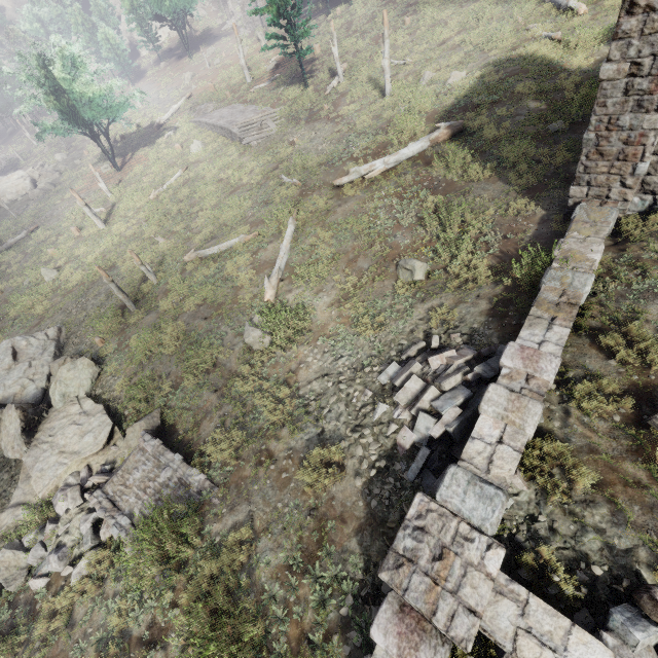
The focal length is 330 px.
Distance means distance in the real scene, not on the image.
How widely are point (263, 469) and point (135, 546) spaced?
10.4ft

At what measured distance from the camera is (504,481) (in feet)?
16.3

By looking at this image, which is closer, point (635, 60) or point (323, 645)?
point (323, 645)

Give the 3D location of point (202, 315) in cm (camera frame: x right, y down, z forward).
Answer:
(-482, -53, 1248)

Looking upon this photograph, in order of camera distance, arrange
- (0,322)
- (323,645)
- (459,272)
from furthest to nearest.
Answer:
(0,322), (459,272), (323,645)

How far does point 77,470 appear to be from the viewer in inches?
392

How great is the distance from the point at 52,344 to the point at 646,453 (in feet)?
65.9

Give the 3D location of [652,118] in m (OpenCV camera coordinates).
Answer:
(6.68, -4.35, 6.80)

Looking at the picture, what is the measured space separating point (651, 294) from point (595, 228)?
1918 millimetres

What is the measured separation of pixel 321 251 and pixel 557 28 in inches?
656

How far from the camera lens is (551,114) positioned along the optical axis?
465 inches

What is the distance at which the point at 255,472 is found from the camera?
25.1 ft

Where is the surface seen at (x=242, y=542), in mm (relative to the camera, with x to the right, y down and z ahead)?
(-1771, 4349, 6707)

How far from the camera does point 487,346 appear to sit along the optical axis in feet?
23.7

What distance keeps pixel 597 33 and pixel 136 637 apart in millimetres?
25109

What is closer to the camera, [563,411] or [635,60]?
[563,411]

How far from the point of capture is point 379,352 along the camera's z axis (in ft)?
28.9

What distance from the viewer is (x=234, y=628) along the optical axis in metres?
5.80

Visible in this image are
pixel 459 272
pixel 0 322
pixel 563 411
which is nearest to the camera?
pixel 563 411

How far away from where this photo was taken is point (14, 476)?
36.8ft

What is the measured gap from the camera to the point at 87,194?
1204 inches

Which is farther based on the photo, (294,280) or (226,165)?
(226,165)

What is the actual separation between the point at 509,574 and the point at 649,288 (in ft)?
20.6
